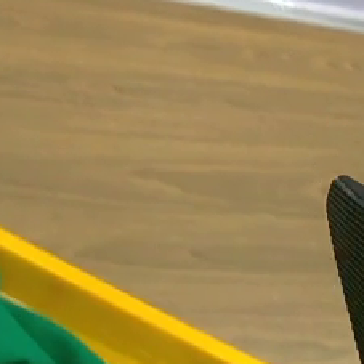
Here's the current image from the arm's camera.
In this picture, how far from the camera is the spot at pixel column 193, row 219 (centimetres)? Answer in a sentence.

Measured from the camera, the spot at pixel column 193, row 219 is 53.6 centimetres away.

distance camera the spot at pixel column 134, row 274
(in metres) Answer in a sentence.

Relative to the camera, the spot at pixel column 134, row 274 sits at a depth of 0.491 metres.

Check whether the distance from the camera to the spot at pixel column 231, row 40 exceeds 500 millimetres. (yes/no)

yes

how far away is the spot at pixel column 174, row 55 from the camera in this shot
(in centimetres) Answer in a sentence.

Measured from the camera, the spot at pixel column 174, row 55 is 63.2 centimetres away.

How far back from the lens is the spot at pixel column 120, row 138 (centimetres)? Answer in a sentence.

Looking through the camera, the spot at pixel column 120, row 138 is about 55.5 centimetres away.

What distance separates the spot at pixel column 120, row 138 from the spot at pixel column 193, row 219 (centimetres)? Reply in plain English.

Straight-line distance, the spot at pixel column 120, row 138 to the spot at pixel column 193, row 219: 9.6 centimetres.

